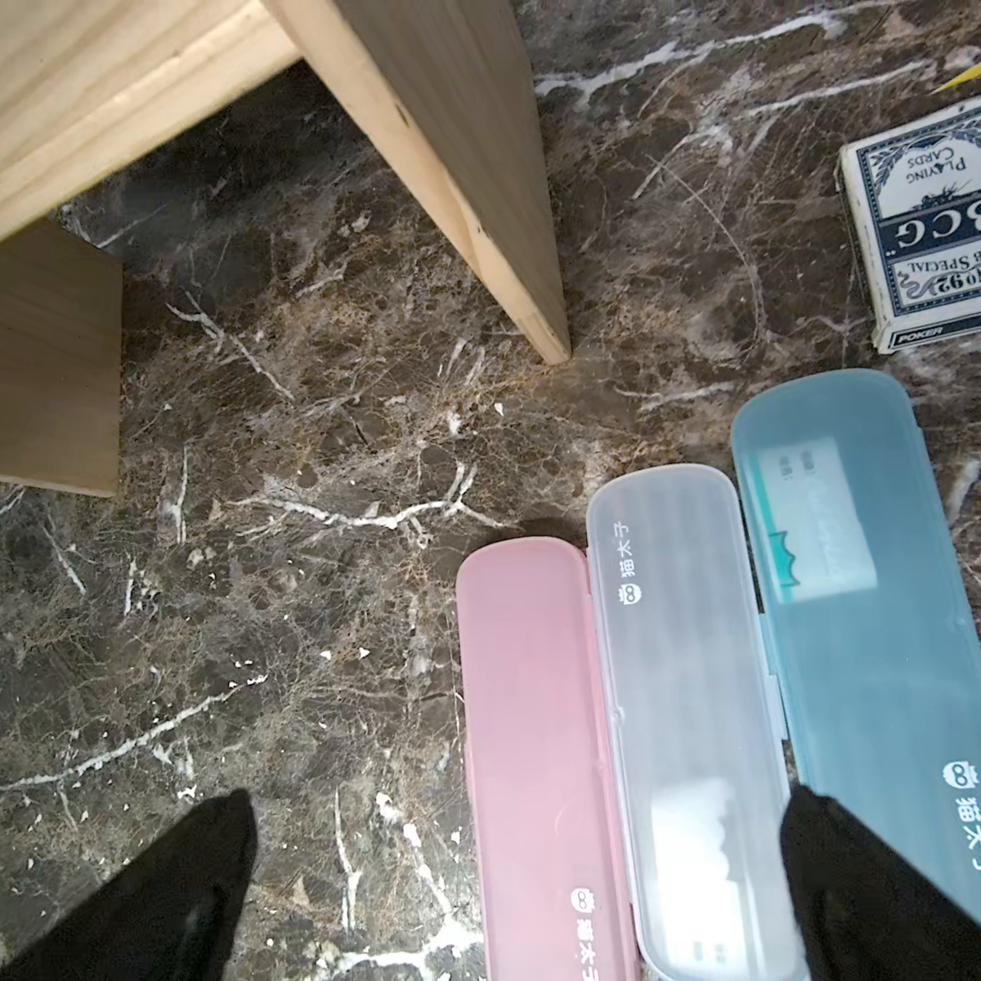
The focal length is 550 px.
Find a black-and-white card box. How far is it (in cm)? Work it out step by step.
Pixel: (948, 221)
Opposite edges: (930, 115), (974, 331)
Apparent span = √((974 − 930)² + (331 − 115)²) = 220 px
Real span ≈ 9.5 cm
Distance = focal length × real span / apparent span = 550 × 9.5 / 220 = 23.8 cm
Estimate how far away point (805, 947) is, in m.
0.087
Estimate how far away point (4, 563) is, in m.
0.495
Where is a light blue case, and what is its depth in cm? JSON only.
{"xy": [872, 637], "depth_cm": 23.2}
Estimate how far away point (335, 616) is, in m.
0.355
